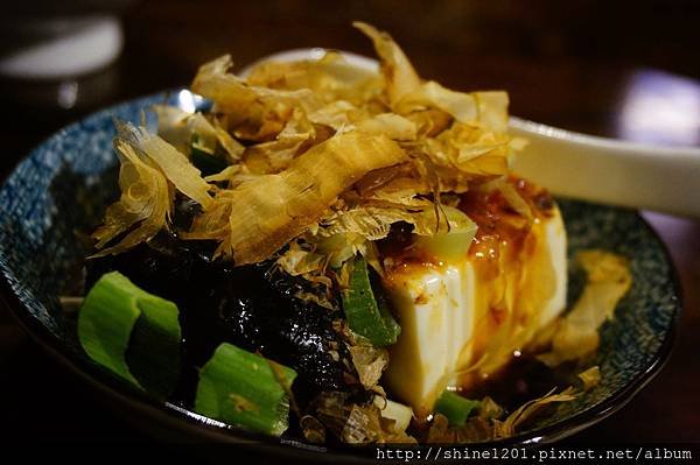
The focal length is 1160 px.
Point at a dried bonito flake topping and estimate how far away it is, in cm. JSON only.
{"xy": [313, 160], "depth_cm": 23.4}
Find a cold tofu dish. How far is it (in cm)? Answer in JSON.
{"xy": [340, 256], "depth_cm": 23.0}
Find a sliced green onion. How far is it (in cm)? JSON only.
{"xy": [132, 333], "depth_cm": 22.3}
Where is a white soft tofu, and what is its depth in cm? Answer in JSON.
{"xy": [473, 315], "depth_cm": 25.3}
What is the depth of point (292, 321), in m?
0.225
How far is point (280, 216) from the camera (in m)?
0.226
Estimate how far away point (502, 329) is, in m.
0.263
